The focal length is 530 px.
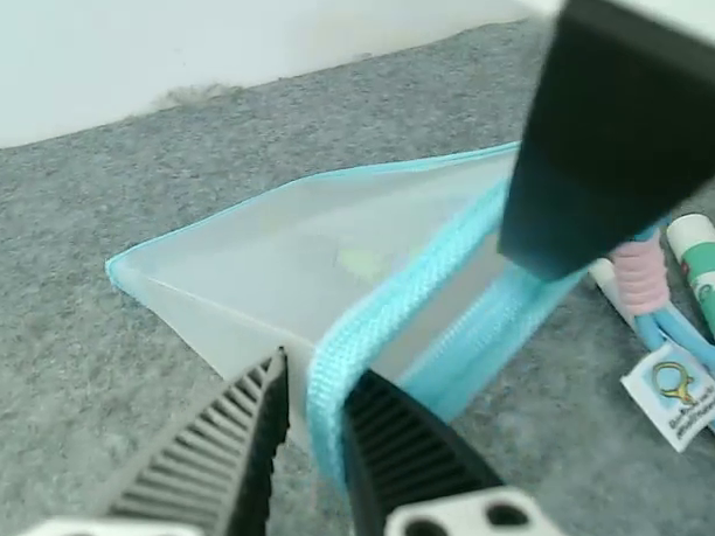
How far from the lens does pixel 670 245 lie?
0.250m

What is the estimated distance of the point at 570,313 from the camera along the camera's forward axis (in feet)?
0.741

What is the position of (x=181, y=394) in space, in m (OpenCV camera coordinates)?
(-0.072, 0.052, 0.216)

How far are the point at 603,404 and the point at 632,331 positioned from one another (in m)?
0.038

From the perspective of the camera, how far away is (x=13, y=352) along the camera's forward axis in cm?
23.8

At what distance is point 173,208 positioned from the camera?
0.984 feet

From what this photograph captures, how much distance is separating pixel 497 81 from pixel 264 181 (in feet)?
0.592

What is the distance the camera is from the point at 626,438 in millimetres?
189

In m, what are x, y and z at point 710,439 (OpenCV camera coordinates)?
(0.125, 0.061, 0.187)

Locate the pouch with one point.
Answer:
(332, 250)

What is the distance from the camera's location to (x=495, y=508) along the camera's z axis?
7.4 centimetres

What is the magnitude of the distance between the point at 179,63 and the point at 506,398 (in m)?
0.323

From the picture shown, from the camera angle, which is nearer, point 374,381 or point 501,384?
point 374,381

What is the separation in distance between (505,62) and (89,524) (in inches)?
15.41

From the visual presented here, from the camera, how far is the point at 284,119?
358 millimetres

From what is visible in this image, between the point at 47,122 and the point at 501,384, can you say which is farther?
the point at 47,122

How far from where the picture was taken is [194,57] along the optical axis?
0.383 m

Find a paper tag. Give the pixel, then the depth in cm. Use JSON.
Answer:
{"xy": [675, 395], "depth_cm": 19.7}

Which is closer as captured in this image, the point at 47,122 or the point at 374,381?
the point at 374,381
